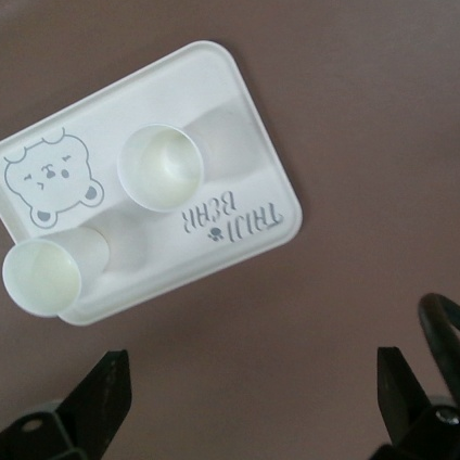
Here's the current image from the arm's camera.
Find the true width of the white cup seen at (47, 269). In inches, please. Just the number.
2.6
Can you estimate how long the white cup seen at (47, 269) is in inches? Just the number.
3.8
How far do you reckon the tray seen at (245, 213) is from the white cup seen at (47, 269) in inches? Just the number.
7.8
